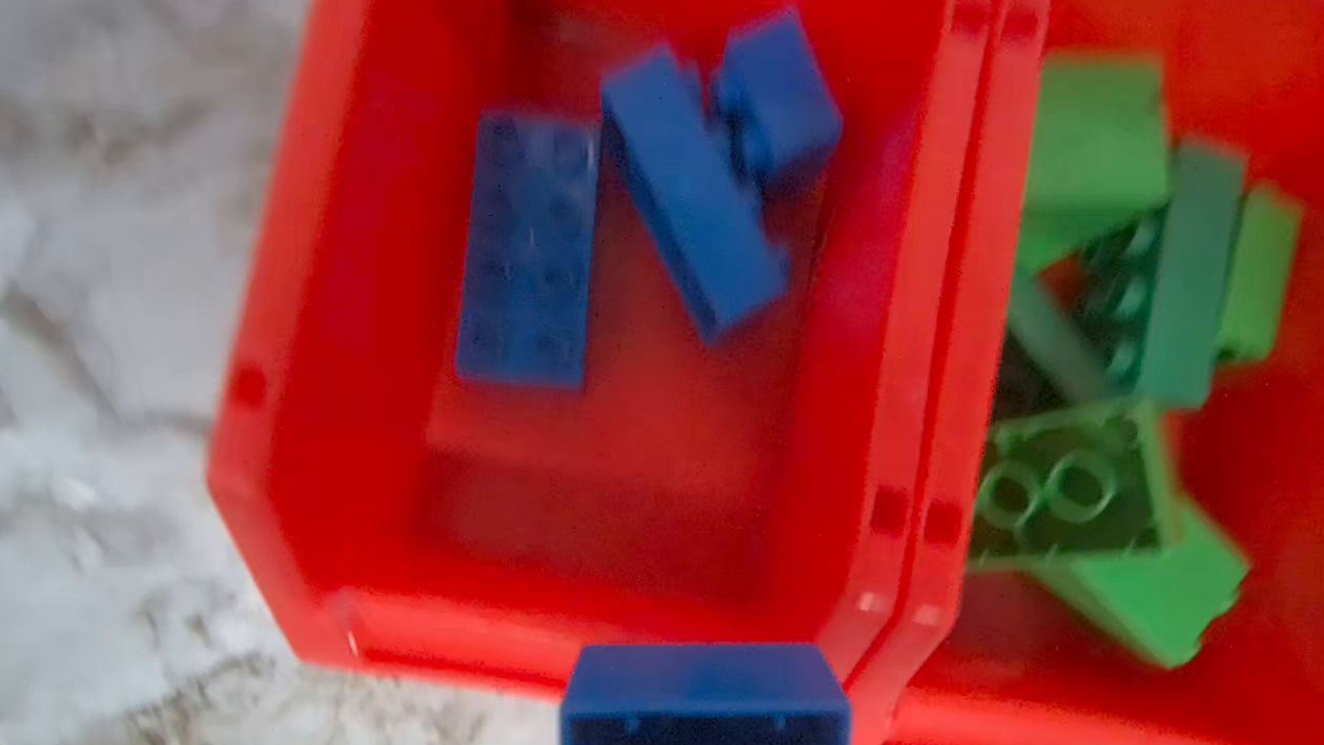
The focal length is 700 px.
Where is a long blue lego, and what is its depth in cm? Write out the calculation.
Position in the image: (701, 211)
Opposite edges: (626, 67), (753, 313)
Apparent span = √((753 - 626)² + (313 - 67)²) = 277 px
True span ≈ 6.4 cm
Distance = focal length × true span / apparent span = 700 × 6.4 / 277 = 16.2 cm
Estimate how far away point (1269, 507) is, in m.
0.185
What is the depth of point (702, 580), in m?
0.199
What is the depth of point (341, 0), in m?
0.122
